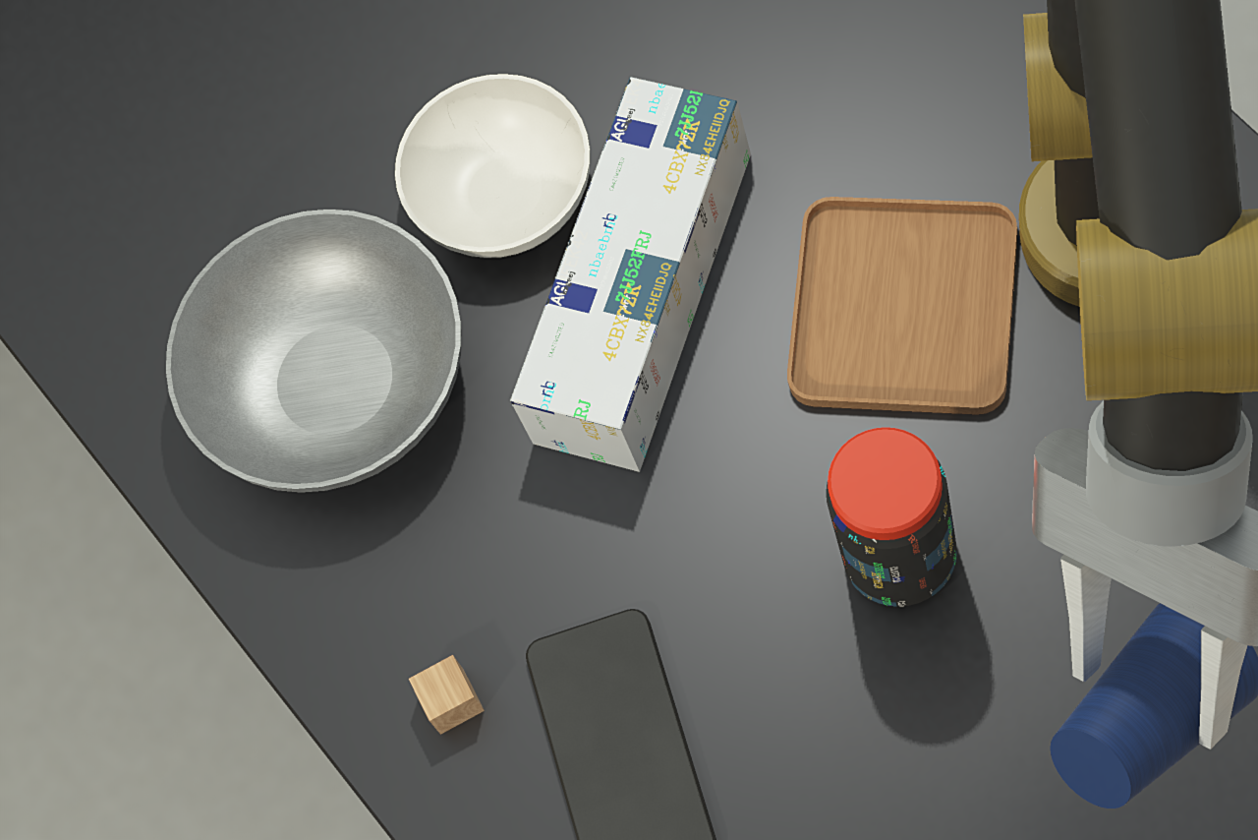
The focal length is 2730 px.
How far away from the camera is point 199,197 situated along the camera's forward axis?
5.737 ft

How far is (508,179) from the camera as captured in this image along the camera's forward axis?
171.3 cm

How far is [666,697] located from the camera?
1566mm

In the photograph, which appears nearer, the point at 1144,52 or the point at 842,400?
the point at 1144,52

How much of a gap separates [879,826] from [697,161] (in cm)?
40.4

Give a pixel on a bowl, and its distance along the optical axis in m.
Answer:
(314,350), 1.690 m

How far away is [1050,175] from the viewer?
1.62 meters

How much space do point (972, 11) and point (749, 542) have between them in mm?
374

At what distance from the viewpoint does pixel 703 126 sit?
162.9cm

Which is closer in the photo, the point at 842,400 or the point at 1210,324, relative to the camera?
the point at 1210,324

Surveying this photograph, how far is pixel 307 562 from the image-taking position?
164.2cm

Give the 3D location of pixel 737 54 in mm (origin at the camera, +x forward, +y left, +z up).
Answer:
(1724, -69, 231)

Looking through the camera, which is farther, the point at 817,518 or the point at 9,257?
the point at 9,257

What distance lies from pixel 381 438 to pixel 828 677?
311 millimetres

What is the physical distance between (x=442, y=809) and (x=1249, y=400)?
0.52 m

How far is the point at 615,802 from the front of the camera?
1.55m

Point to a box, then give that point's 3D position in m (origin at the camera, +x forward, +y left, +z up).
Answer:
[633, 274], at (1.599, -0.003, 0.085)

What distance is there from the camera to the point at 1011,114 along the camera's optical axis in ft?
5.50

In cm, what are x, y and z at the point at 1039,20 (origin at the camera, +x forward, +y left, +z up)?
(145.0, -21.8, 21.2)
